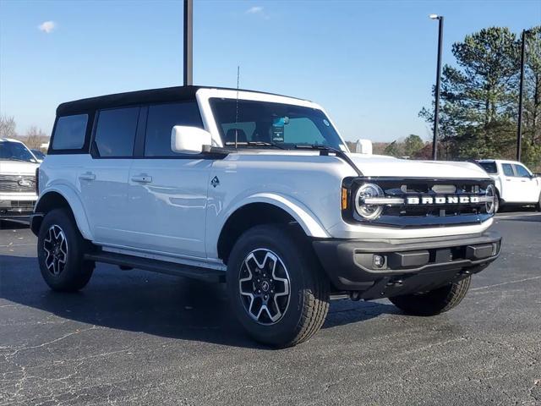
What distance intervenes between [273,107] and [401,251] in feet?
7.69

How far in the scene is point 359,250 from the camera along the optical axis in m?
4.20

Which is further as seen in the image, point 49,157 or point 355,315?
point 49,157

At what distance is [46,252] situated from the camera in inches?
273

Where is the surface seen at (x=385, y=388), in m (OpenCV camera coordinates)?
(0.70, 1.13, 3.89)

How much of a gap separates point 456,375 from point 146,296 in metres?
3.59

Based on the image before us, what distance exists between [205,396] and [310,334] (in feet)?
3.52

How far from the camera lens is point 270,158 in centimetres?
485

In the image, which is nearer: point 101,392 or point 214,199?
point 101,392

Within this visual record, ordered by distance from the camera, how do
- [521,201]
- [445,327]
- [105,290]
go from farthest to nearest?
[521,201] > [105,290] > [445,327]

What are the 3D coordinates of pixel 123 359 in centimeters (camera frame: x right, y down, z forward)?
(-103, 109, 447)

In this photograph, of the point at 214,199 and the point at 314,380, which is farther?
the point at 214,199

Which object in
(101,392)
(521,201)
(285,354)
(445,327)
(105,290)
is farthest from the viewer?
(521,201)

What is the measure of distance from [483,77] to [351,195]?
36.3 metres

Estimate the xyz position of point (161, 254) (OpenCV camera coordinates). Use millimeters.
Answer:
(-977, 460, 5746)

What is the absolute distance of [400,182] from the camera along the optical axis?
175 inches

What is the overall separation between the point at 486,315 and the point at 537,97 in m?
35.7

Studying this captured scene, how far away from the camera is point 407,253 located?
4.35 metres

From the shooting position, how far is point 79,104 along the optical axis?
7062mm

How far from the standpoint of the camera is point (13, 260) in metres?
9.17

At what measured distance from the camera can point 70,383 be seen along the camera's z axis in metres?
3.96

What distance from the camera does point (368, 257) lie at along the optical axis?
4230 millimetres

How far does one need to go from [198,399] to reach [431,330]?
7.95 feet
